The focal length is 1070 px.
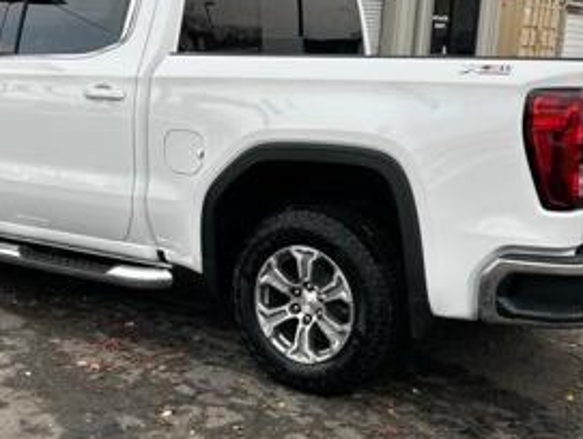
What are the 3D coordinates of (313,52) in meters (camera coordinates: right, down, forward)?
(0.12, -0.93, 6.03)

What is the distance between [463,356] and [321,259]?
1.26 metres

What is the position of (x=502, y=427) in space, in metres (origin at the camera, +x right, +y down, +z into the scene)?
(0.91, 0.90, 4.66)

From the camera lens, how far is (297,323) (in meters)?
4.81

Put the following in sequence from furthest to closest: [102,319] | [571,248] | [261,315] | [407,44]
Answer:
[407,44] > [102,319] > [261,315] > [571,248]

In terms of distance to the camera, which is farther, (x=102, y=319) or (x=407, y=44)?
(x=407, y=44)

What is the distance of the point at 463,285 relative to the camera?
4264 mm

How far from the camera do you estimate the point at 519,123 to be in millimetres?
3999

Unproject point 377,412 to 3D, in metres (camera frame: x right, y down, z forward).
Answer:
(0.38, 0.85, 4.71)

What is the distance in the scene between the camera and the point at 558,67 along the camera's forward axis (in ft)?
13.0

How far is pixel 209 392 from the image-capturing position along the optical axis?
4.80 meters

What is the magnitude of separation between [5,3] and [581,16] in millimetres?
27275

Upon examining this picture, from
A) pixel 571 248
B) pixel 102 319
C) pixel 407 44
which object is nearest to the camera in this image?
pixel 571 248

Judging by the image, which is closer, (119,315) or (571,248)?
(571,248)

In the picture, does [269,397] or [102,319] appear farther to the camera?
[102,319]

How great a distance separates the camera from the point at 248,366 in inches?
204

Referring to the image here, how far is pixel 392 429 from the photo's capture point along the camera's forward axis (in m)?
4.53

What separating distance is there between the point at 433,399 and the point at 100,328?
1846 millimetres

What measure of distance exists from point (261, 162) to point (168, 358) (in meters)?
1.17

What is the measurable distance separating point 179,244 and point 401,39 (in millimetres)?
13831

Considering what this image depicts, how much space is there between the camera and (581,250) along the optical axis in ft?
13.7

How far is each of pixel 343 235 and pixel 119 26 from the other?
161 cm

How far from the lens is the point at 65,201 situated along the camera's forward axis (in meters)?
5.39
